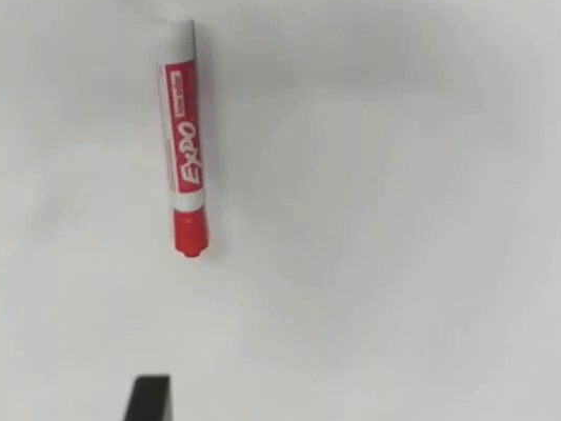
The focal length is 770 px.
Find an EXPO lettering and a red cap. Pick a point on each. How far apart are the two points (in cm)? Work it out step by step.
EXPO lettering: pixel (186, 155), depth ≈ 38.8 cm
Red cap: pixel (188, 233), depth ≈ 41.2 cm
Offset in the image plane ≈ 3.7 cm
Depth offset = 41.2 − 38.8 = 2.4 cm
Distance = √(offset in the image plane² + depth offset²) = √(3.7² + 2.4²) = 4.4 cm
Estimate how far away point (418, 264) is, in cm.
43.0
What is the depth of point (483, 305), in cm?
44.0
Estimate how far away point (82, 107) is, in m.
0.40
